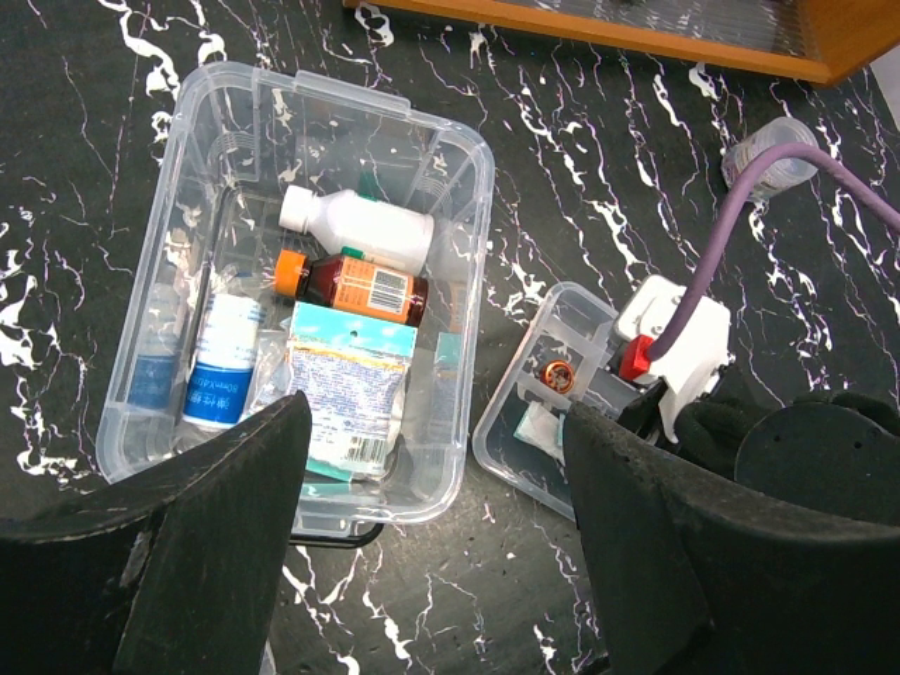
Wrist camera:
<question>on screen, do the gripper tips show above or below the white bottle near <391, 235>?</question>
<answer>Below.</answer>
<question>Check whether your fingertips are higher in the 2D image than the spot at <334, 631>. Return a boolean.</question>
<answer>True.</answer>
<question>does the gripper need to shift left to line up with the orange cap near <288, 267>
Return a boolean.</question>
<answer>True</answer>
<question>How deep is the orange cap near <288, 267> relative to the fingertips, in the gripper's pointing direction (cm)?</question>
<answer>Around 18.1 centimeters.</answer>
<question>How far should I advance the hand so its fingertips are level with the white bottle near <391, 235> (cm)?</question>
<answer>Around 20.7 centimeters.</answer>
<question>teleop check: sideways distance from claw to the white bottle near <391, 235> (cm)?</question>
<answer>Left 3.2 centimeters.</answer>
